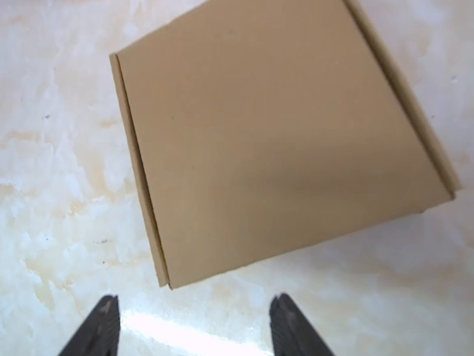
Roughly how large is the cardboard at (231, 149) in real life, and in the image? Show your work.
Actual span ~ 15.6 cm
Opposite edges: (139, 199), (394, 63)
Span in pixels = sqrt((394 - 139)**2 + (199 - 63)**2) = 289 px
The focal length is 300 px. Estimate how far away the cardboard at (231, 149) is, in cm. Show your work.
Depth = focal length * actual span / span in pixels = 300 * 15.6 / 289 = 16.2 cm
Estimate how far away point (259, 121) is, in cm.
17.0
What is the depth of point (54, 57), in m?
0.31
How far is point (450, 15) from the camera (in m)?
0.19
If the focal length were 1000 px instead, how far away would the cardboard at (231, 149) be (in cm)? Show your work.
Depth = focal length * actual span / span in pixels = 1000 * 15.6 / 289 = 54.0 cm
